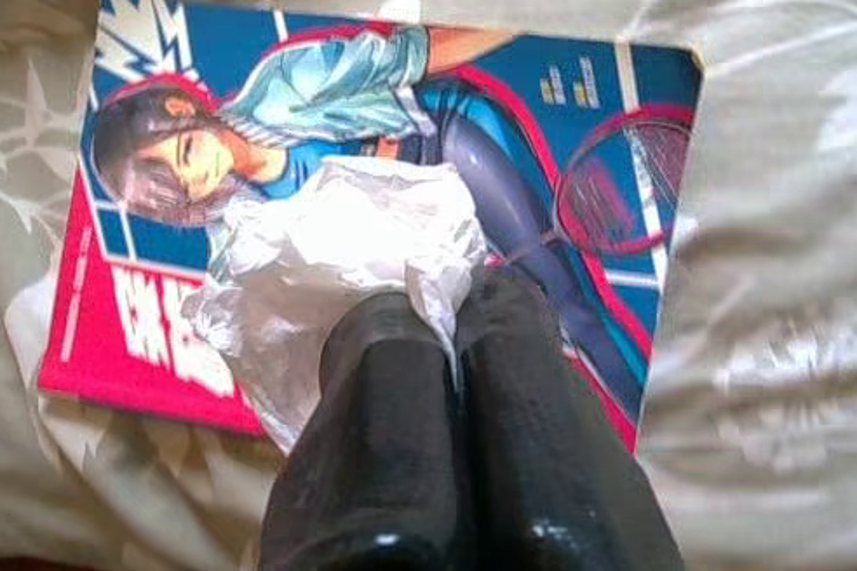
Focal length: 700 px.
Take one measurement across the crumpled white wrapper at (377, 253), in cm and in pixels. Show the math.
Actual span ≈ 4.8 cm
Edges: (220, 352), (470, 196)
Span in the image = √((470 − 220)² + (352 − 196)²) = 295 px
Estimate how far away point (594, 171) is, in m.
0.245
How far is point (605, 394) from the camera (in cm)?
23.9
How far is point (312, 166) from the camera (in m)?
0.254
